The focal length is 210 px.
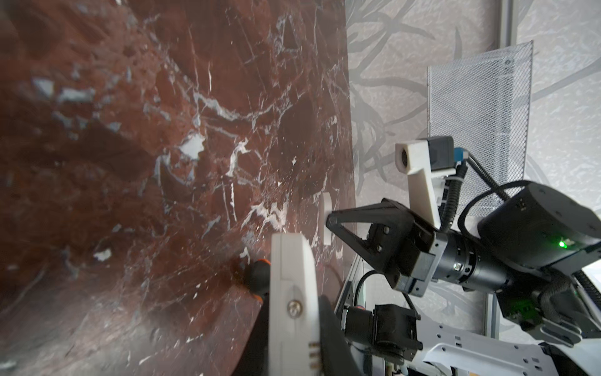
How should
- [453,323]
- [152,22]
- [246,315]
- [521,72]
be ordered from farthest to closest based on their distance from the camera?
[453,323] > [521,72] > [246,315] > [152,22]

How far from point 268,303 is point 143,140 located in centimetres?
11.2

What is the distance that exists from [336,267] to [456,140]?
0.459 meters

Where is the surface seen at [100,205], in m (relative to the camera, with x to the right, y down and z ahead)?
(-0.098, 0.008, 0.104)

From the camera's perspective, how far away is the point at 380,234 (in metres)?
0.230

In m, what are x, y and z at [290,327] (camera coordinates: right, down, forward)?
(-0.003, 0.040, 0.064)

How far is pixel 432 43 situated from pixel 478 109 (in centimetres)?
20.4

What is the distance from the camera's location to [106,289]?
105 millimetres

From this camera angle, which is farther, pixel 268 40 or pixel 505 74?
pixel 505 74

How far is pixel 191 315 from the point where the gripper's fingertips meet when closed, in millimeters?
97

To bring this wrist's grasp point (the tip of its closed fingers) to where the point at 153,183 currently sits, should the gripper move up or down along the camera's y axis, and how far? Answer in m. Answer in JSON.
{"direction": "up", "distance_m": 0.053}

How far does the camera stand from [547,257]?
18.0 cm

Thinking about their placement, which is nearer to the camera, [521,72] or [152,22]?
[152,22]

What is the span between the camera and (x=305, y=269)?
0.242ft

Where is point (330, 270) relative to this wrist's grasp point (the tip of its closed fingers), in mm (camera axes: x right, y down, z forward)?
(64, 107, 334)

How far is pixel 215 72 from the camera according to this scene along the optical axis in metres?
0.170

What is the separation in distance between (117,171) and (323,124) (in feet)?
1.145

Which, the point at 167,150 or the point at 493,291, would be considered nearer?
the point at 167,150

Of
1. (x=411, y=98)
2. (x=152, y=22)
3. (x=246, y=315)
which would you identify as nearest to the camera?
(x=152, y=22)

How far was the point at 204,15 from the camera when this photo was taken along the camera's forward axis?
0.161m

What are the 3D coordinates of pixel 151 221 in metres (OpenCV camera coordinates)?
(-0.087, 0.019, 0.125)

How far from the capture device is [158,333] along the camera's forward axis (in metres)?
0.127

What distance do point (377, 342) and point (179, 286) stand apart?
16.28 inches

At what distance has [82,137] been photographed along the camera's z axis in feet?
0.322

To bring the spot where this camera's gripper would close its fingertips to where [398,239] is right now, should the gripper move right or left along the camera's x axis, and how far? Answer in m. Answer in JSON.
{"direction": "right", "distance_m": 0.104}

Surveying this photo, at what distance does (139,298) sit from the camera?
4.65 inches
